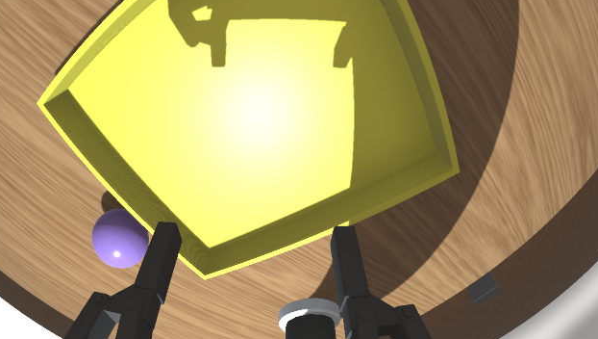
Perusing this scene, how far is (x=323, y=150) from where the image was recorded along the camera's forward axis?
23.9cm

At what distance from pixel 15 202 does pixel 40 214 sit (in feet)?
0.171

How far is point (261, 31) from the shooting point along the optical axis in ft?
0.602

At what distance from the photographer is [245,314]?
386mm

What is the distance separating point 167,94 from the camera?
20.3 centimetres

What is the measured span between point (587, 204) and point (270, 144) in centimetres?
276.1

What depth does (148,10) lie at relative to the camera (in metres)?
0.165

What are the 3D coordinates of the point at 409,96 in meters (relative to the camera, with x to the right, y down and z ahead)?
(0.090, -0.058, 0.216)

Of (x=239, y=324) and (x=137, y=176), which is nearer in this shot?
(x=137, y=176)

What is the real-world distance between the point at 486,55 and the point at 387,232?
20.6 cm

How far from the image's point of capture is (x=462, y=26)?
0.614 feet

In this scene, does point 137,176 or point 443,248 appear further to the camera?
point 443,248

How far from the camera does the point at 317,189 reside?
0.854ft

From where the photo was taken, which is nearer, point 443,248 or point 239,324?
point 443,248

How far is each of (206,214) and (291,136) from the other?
0.388 feet

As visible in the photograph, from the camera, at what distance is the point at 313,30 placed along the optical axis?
0.185 m

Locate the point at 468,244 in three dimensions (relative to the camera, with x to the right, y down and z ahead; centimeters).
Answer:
(22.9, 9.9, 33.1)

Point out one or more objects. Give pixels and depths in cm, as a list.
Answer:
- ball [119,239]: 22.3 cm
- tray [258,96]: 21.0 cm
